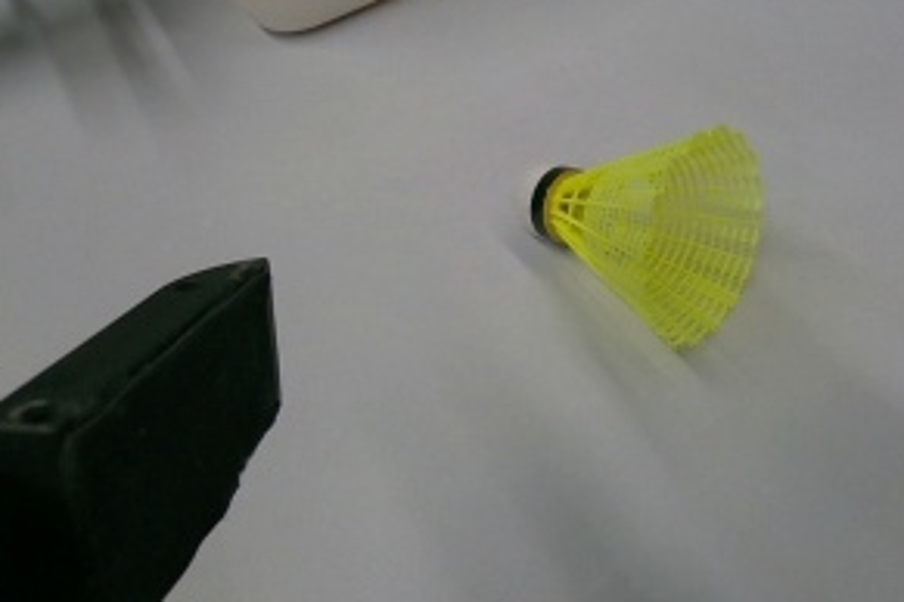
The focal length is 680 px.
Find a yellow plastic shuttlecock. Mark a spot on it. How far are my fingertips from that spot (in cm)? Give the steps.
Where the fingertips would meet: at (589, 281), depth ≈ 11.2 cm
Yellow plastic shuttlecock: at (684, 234), depth ≈ 22.6 cm
Forward = object depth − fingertip depth = 22.6 − 11.2 = 11.4 cm
Right of the fingertips ≈ 4.1 cm
Down from the fingertips ≈ -0.7 cm
Distance = √(forward² + right² + down²) = √(11.4² + 4.1² + (-0.7)²) = 12.1 cm
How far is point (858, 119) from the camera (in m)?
0.262
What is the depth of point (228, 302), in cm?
7.8
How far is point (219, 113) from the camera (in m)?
0.330
